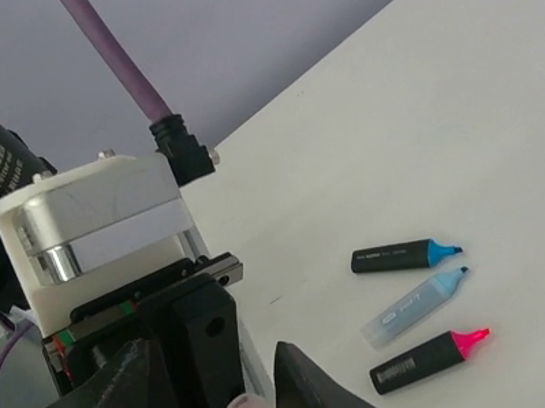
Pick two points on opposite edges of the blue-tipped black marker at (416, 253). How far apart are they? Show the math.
Actual span ~ 9.6 cm
Edges: (352, 261), (460, 249)
Span in the image = sqrt((460 - 352)**2 + (261 - 249)**2) = 109 px
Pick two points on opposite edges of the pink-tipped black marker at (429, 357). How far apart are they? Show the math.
Actual span ~ 9.7 cm
Edges: (373, 381), (489, 332)
Span in the image = sqrt((489 - 373)**2 + (381 - 332)**2) = 126 px
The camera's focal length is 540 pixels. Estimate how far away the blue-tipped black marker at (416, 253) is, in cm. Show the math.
Depth = focal length * actual span / span in the image = 540 * 9.6 / 109 = 47.6 cm
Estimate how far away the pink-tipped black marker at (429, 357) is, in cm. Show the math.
Depth = focal length * actual span / span in the image = 540 * 9.7 / 126 = 41.6 cm
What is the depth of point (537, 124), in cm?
48.1
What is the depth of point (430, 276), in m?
0.471
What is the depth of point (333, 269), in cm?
53.4
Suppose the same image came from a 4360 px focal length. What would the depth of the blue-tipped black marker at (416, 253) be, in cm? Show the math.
Depth = focal length * actual span / span in the image = 4360 * 9.6 / 109 = 384.0 cm
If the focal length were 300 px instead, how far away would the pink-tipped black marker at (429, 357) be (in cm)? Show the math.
Depth = focal length * actual span / span in the image = 300 * 9.7 / 126 = 23.1 cm
